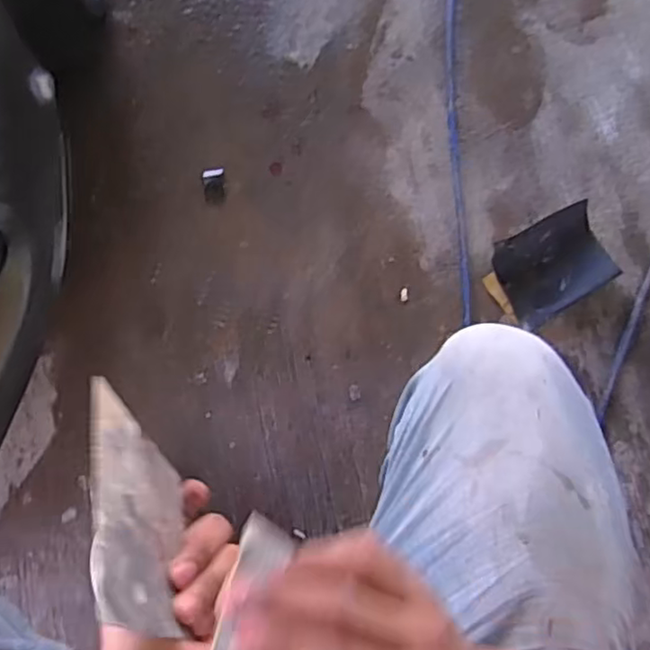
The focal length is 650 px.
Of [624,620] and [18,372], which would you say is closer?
[624,620]

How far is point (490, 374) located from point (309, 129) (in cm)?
49.5

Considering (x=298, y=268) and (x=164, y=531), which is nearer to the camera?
(x=164, y=531)

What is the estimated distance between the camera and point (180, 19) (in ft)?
3.10

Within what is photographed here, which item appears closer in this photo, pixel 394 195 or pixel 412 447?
pixel 412 447

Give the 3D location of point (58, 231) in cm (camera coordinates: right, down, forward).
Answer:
(-25.8, -9.1, 62.4)

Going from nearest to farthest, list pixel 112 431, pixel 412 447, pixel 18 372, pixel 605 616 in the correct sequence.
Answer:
pixel 112 431 → pixel 605 616 → pixel 412 447 → pixel 18 372

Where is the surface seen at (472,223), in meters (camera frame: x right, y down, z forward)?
(0.195, -0.135, 0.856)

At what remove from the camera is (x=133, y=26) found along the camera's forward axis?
954mm

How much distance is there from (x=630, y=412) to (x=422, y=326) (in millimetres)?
283

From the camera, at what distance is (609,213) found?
2.832 feet

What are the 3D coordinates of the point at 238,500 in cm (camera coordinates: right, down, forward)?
(-10.7, 21.7, 80.3)

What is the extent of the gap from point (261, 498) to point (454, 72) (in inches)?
25.04

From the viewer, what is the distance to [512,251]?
838 mm

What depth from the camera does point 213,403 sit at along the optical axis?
828 mm

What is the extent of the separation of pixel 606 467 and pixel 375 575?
11.71 inches

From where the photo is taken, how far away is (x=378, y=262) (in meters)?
0.85

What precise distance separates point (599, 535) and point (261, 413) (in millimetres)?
447

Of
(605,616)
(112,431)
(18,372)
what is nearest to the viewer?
(112,431)

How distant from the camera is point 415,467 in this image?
526 millimetres

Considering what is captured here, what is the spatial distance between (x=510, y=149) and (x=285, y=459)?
0.52 meters

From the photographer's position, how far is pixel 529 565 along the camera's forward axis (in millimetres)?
459

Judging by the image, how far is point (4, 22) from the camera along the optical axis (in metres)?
0.55
